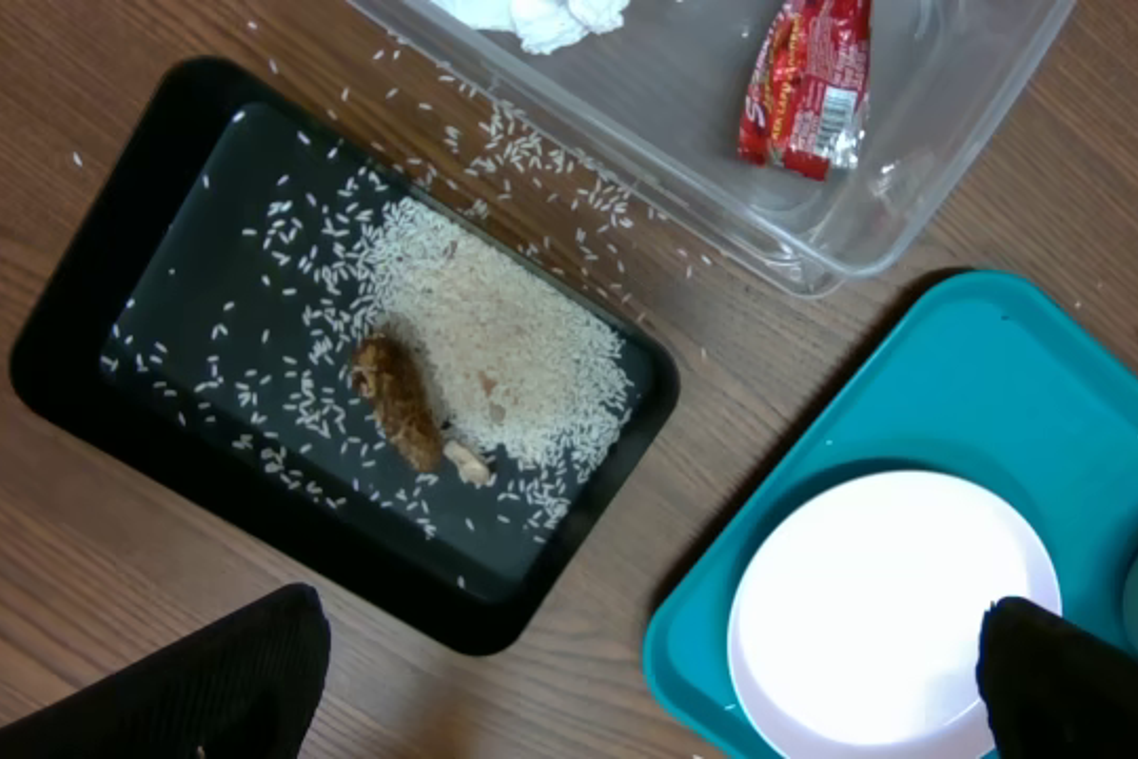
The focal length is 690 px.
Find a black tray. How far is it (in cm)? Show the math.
Location: (161, 254)
Edge pixels: (92, 211), (592, 524)
Apparent span = sqrt((592 - 92)**2 + (524 - 211)**2) = 590 px
Physical span ~ 28.4 cm
Depth = focal length * physical span / apparent span = 690 * 28.4 / 590 = 33.2 cm
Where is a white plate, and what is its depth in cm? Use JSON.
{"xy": [877, 576], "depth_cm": 38.7}
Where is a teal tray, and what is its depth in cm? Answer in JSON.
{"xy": [989, 399], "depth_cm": 38.0}
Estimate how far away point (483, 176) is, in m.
0.348
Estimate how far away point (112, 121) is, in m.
0.334
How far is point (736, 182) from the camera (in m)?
0.355
